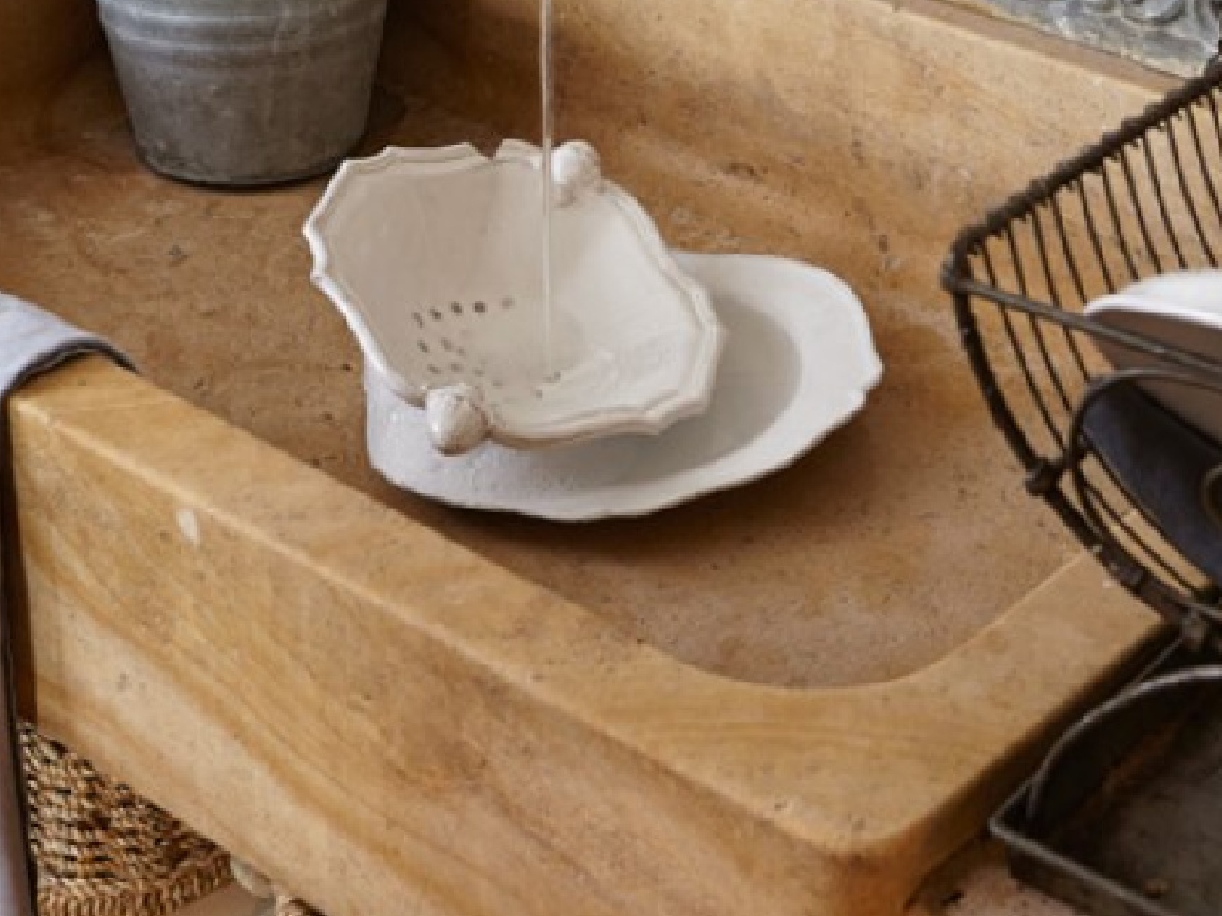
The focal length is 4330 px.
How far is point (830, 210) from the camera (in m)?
2.128
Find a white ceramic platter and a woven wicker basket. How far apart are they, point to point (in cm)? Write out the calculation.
White ceramic platter: at (702, 454), depth: about 194.5 cm
Woven wicker basket: at (107, 842), depth: about 200.5 cm
Offset across the image: about 33.0 cm
Depth offset = 200.5 - 194.5 = 6.0 cm
Straight-line distance = sqrt(offset across the image^2 + depth offset^2) = sqrt(33.0^2 + 6.0^2) = 33.5 cm
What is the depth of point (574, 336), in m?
2.039
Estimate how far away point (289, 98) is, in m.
2.195
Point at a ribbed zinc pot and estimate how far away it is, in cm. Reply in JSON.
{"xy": [247, 26], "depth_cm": 216.1}
